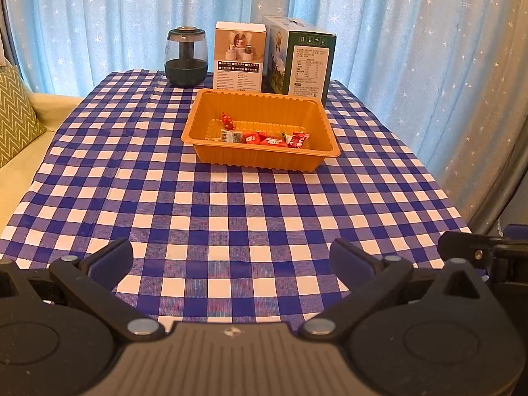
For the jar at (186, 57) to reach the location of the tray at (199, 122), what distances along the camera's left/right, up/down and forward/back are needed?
6.8 cm right, then 23.1 cm down, then 24.4 cm back
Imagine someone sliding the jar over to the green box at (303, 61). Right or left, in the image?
right
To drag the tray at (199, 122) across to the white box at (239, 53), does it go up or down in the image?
up
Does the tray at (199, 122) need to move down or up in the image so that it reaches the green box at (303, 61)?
up
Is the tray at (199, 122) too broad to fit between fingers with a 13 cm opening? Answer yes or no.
yes
